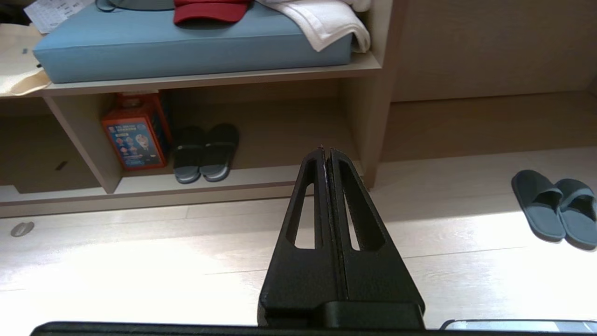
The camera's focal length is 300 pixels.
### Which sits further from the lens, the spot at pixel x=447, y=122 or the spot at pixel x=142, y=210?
The spot at pixel x=447, y=122

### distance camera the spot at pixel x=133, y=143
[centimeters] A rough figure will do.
About 93 centimeters

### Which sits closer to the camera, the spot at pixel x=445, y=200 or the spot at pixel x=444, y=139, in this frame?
The spot at pixel x=445, y=200

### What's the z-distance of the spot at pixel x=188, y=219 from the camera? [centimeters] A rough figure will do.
About 94 centimeters

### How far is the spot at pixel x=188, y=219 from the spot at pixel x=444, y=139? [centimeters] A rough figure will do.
About 98 centimeters

